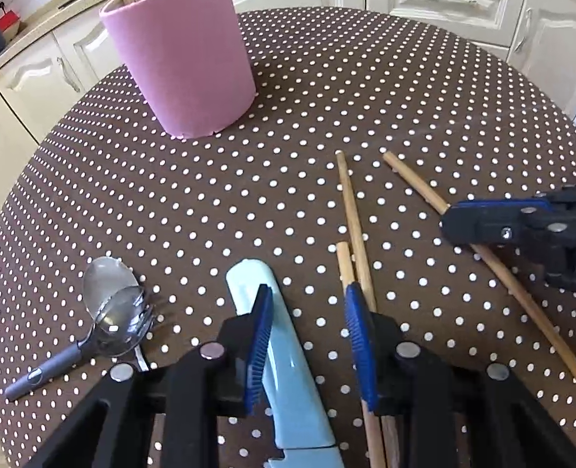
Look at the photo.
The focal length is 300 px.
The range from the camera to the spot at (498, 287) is 13.1 cm.
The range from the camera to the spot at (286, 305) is 14.7 cm.
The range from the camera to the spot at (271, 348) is 13.3 cm.
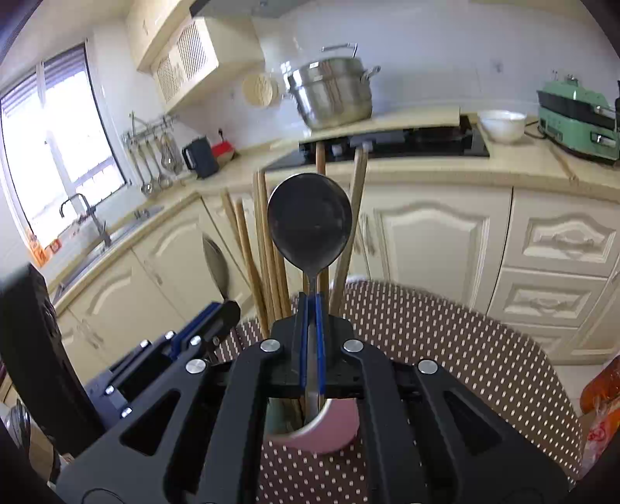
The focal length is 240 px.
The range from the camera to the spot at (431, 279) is 63.1 cm.
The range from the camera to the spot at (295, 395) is 6.5 cm.
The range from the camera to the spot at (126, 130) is 109.9 cm.
